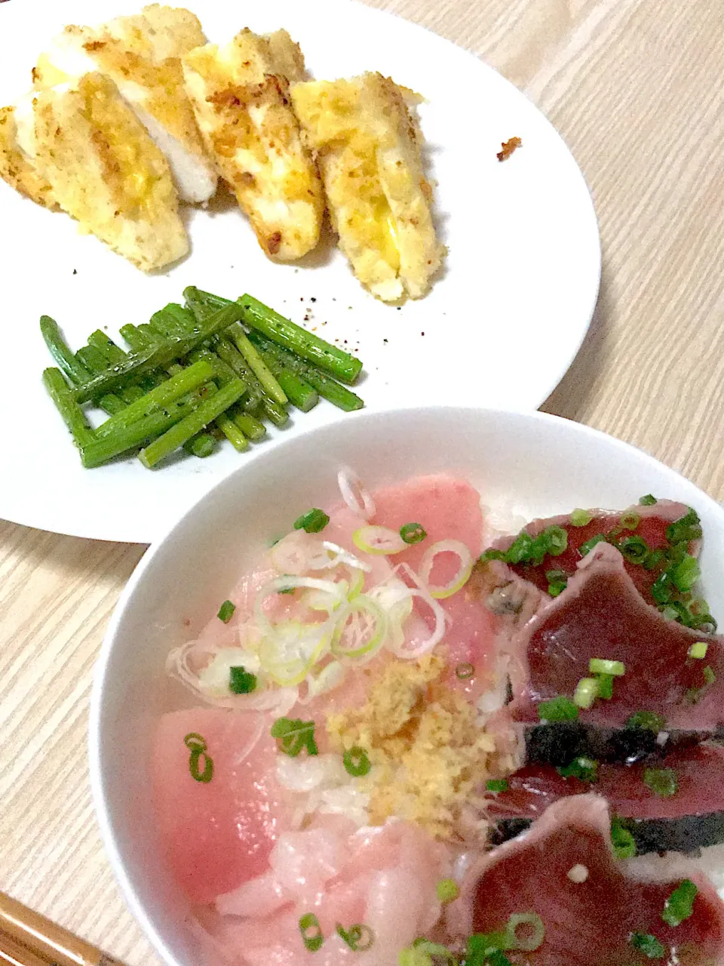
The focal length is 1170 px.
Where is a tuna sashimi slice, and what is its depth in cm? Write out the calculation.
Location: (446, 523)
Opposite edges: (419, 476), (486, 687)
Apparent size = sqrt((486 - 419)^2 + (687 - 476)^2) = 221 px
Actual size: about 5.3 cm
Distance from the camera = focal length * actual size / apparent size = 1170 * 5.3 / 221 = 28.1 cm
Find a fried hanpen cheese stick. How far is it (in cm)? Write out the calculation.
Location: (258, 136)
Opposite edges: (229, 44), (296, 258)
Apparent size = sqrt((296 - 229)^2 + (258 - 44)^2) = 224 px
Actual size: about 7.4 cm
Distance from the camera = focal length * actual size / apparent size = 1170 * 7.4 / 224 = 38.7 cm
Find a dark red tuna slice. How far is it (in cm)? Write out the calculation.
Location: (614, 532)
Opposite edges: (496, 548), (697, 540)
Apparent size = sqrt((697 - 496)^2 + (548 - 540)^2) = 201 px
Actual size: about 4.7 cm
Distance from the camera = focal length * actual size / apparent size = 1170 * 4.7 / 201 = 27.4 cm
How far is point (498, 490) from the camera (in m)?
0.291
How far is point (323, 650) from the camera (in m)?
0.263
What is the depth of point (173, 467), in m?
0.331
